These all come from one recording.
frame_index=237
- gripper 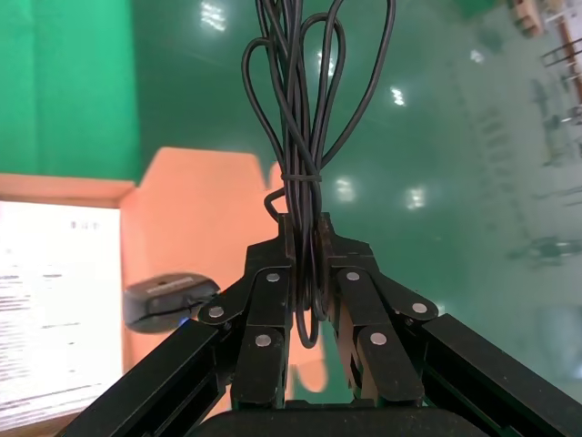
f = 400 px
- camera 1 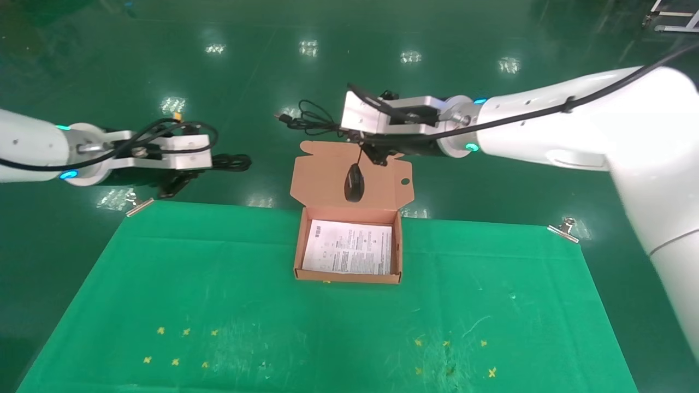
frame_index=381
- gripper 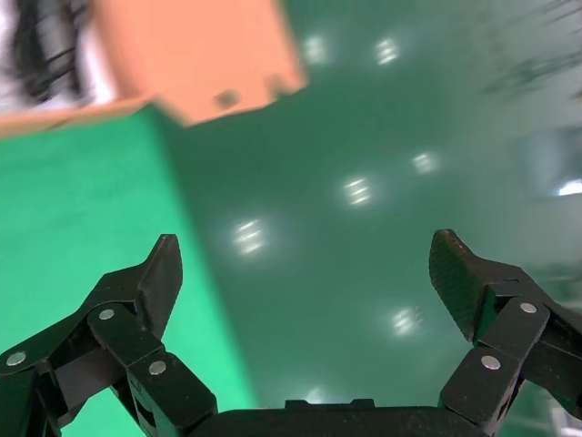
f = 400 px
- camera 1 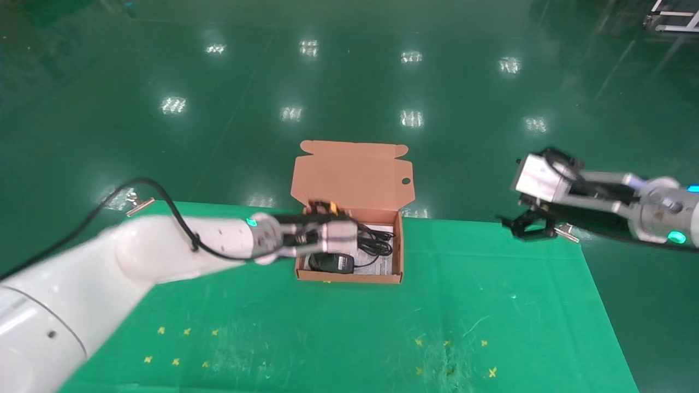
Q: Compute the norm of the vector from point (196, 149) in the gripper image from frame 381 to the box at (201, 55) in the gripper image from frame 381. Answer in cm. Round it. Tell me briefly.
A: 11 cm
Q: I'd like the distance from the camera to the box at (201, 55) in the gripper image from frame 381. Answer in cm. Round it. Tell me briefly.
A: 48 cm from the camera.
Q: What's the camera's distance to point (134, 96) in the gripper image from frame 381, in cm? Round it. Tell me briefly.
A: 43 cm, roughly.
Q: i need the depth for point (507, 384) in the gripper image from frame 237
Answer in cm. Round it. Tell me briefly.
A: Depth: 8 cm.
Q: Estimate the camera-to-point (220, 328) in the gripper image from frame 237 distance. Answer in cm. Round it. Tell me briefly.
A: Approximately 10 cm.
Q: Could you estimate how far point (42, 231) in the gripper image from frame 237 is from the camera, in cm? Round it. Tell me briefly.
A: Maybe 38 cm.
